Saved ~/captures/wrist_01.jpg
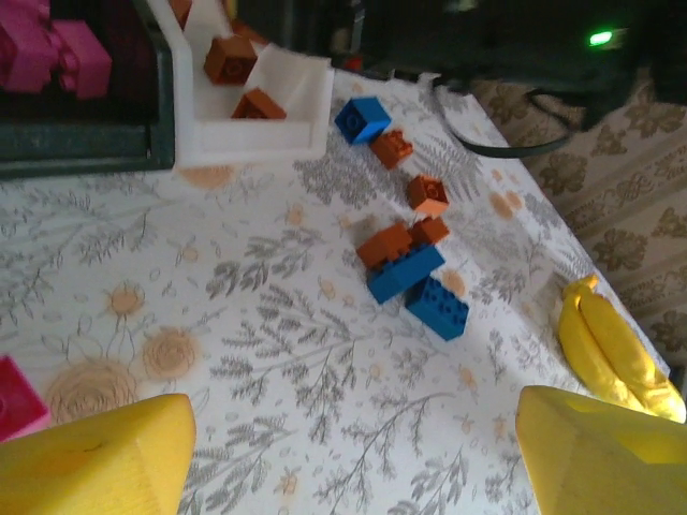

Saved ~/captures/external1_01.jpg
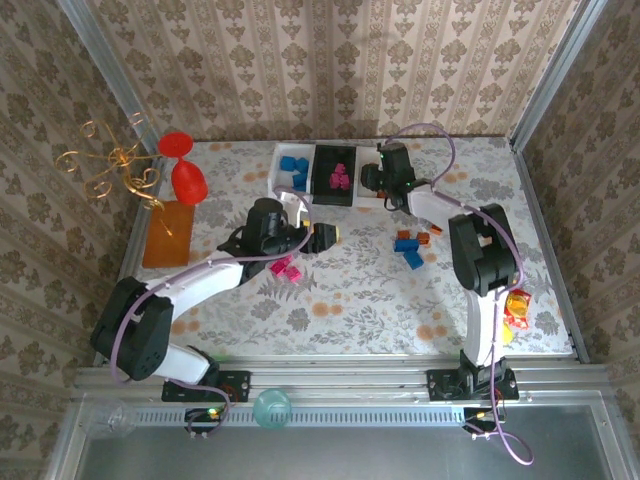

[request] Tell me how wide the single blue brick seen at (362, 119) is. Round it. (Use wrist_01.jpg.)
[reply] 0.05 metres.
